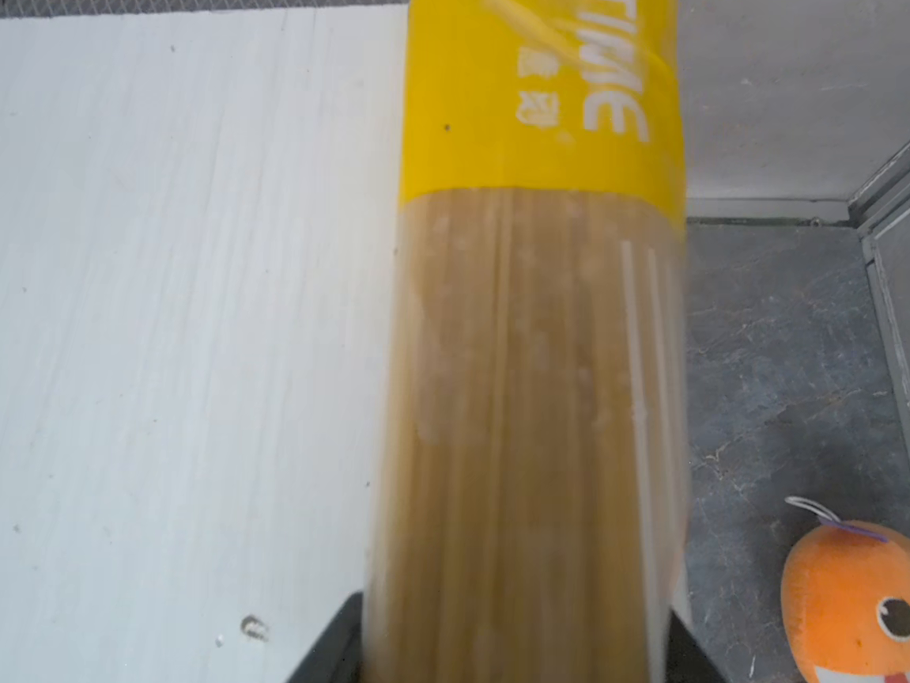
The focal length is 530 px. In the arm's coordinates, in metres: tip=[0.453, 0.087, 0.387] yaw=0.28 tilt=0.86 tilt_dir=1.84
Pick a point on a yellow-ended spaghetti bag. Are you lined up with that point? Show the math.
Yellow-ended spaghetti bag: at (533, 498)
Spot straight below the gripper: (502, 616)
Offset right in the image: about 0.005 m
Offset up in the image: about 0.017 m
Image right, in the arm's axes = (cos(yaw), sin(yaw)) = (cos(0.28), sin(0.28)) = (0.961, 0.276)
Image up, in the arm's axes = (-sin(yaw), cos(yaw)) = (-0.276, 0.961)
Move = offset right * image right + offset up * image up = 0.005 * (0.961, 0.276) + 0.017 * (-0.276, 0.961) = (0.000, 0.018) m
Goal = tip + move = (0.453, 0.087) + (0.000, 0.018) = (0.453, 0.105) m
Distance to move = sqrt(0.000^2 + 0.018^2) = 0.018 m
Lined up (within 0.02 m)? 0.018 < 0.02, so yes
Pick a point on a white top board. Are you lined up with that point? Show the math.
White top board: at (90, 208)
Spot straight below the gripper: (502, 616)
Offset right in the image: about -0.120 m
Offset up in the image: about 0.098 m
Image right, in the arm's axes = (cos(yaw), sin(yaw)) = (cos(0.28), sin(0.28)) = (0.961, 0.276)
Image up, in the arm's axes = (-sin(yaw), cos(yaw)) = (-0.276, 0.961)
Move = offset right * image right + offset up * image up = -0.120 * (0.961, 0.276) + 0.098 * (-0.276, 0.961) = (-0.142, 0.061) m
Goal = tip + move = (0.453, 0.087) + (-0.142, 0.061) = (0.311, 0.148) m
Distance to move = sqrt((-0.142)^2 + 0.061^2) = 0.155 m
Lined up (within 0.02 m)? 0.155 >= 0.02, so no
